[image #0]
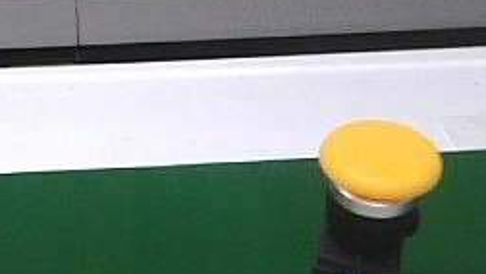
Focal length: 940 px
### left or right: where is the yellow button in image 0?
Right.

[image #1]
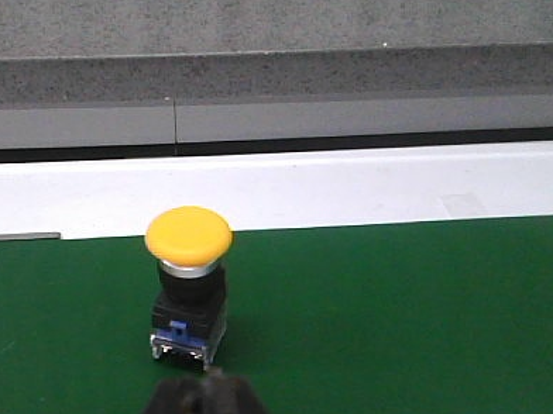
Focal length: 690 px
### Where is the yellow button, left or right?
Left.

